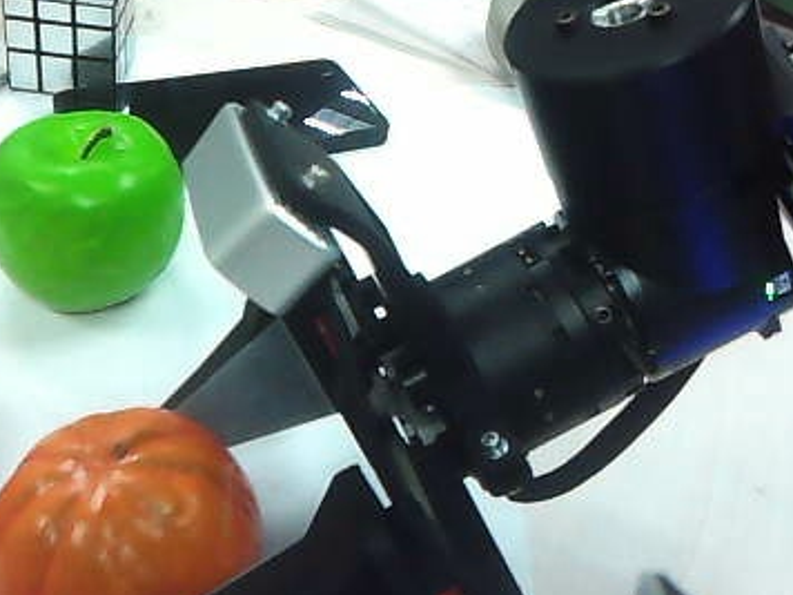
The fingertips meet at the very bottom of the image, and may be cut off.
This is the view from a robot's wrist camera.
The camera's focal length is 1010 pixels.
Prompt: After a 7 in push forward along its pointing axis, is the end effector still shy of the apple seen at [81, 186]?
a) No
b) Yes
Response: b) Yes

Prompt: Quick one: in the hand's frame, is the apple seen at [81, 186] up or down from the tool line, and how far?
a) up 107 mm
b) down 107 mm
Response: b) down 107 mm

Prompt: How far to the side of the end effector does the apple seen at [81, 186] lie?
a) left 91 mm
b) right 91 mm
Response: a) left 91 mm

